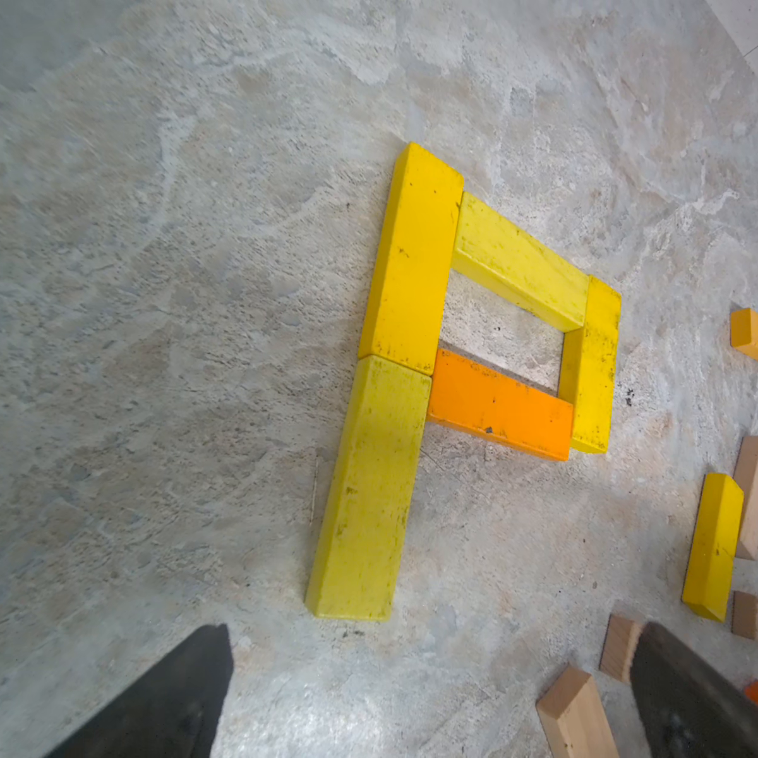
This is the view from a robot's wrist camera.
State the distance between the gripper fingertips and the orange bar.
It measures 10.9 cm.
